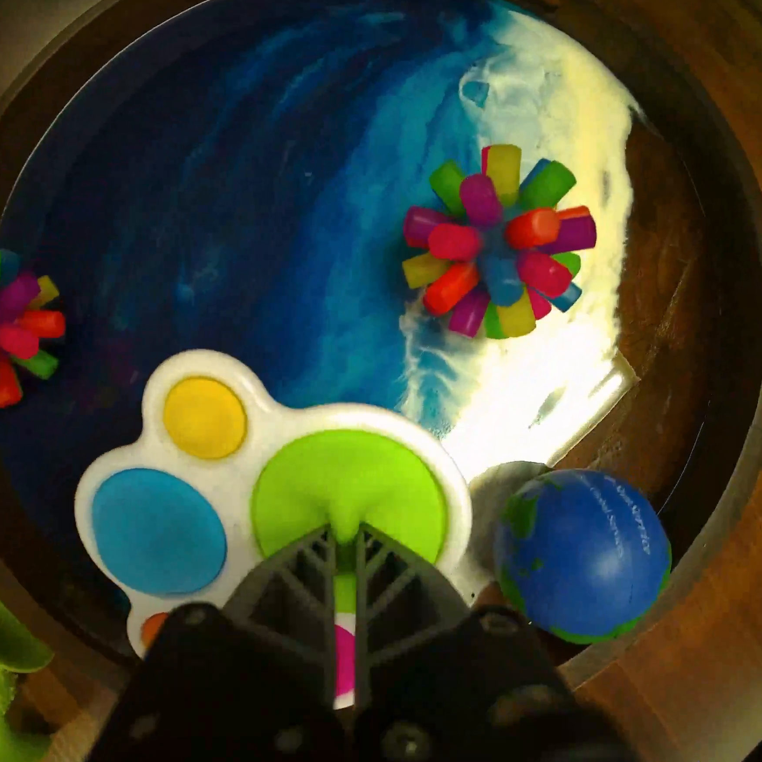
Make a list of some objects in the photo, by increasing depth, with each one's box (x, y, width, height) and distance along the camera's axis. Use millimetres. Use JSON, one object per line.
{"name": "blue globe ball", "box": [493, 470, 178, 173], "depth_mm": 131}
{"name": "colorful spiky ball", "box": [403, 145, 193, 193], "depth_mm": 144}

